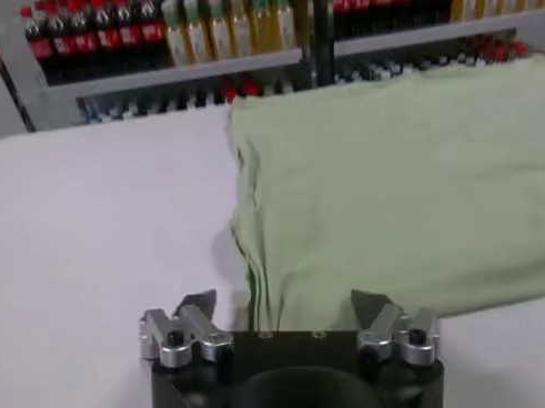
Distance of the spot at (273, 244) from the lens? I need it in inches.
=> Its depth is about 13.0 in.
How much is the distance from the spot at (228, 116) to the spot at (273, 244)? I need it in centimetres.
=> Looks like 28.8 cm.
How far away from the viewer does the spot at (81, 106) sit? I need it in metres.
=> The depth is 1.460 m.
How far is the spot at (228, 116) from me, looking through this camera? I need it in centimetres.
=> Roughly 55.4 cm from the viewpoint.
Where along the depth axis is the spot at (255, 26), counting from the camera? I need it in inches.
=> Close to 47.5 in.
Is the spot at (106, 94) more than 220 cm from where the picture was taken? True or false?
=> false
